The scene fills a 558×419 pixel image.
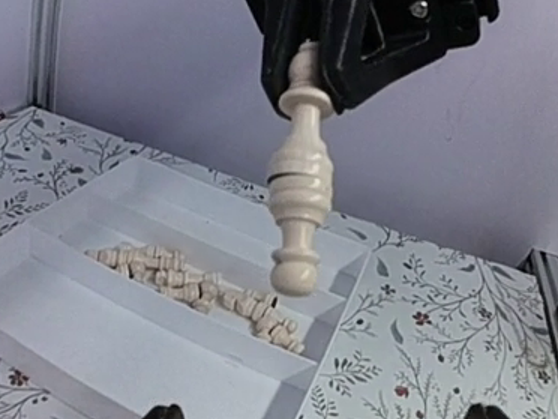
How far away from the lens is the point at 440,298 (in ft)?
1.600

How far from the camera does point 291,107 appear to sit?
0.426 ft

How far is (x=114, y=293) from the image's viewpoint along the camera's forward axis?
1.266 ft

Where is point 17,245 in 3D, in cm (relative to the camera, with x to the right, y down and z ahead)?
(-21.8, 3.2, 38.9)

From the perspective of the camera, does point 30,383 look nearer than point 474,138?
Yes

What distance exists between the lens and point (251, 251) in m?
0.489

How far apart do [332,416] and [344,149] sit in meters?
0.358

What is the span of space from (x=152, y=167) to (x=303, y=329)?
0.770ft

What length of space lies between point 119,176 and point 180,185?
0.212 ft

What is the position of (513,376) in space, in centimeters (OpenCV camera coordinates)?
(20.4, 15.1, 40.4)

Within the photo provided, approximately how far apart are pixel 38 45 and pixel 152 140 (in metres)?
0.224

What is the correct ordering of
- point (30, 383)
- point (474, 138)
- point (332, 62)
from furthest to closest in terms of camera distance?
1. point (474, 138)
2. point (30, 383)
3. point (332, 62)

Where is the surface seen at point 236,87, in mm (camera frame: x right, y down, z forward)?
(-54, -150, 621)

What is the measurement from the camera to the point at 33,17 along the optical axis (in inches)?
25.09

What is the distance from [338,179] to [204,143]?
0.181 meters

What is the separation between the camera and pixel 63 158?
0.562 metres

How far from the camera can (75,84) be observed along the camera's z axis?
0.692 metres

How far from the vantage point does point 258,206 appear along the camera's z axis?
1.647 ft

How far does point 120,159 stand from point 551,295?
1.729ft

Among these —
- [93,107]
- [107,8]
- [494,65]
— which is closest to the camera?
[494,65]

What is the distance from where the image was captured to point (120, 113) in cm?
68.7

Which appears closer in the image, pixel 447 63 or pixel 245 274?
pixel 245 274

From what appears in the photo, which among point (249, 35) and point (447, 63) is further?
point (249, 35)
